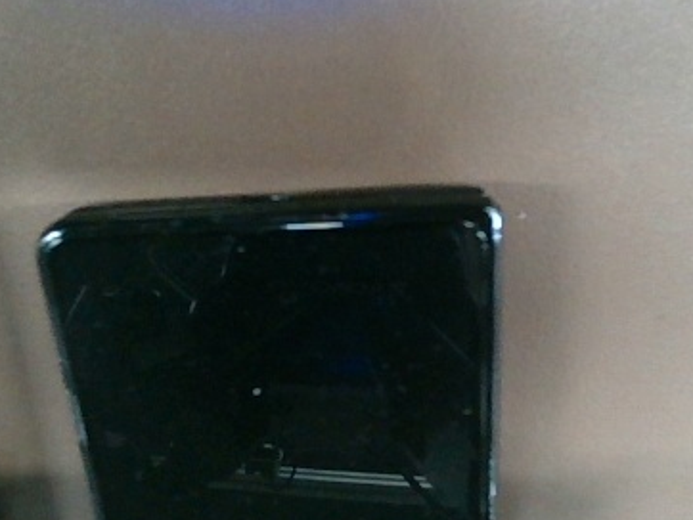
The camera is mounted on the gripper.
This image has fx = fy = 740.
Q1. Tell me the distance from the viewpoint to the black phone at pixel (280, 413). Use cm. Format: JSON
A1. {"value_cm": 12.0}

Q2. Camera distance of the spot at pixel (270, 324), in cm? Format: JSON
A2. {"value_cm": 11.5}

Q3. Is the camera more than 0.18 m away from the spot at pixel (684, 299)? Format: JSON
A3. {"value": false}

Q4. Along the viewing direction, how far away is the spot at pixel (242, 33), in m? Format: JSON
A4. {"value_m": 0.110}

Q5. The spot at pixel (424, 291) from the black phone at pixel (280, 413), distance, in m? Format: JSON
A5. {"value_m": 0.031}

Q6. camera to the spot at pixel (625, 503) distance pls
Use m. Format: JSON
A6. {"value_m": 0.139}

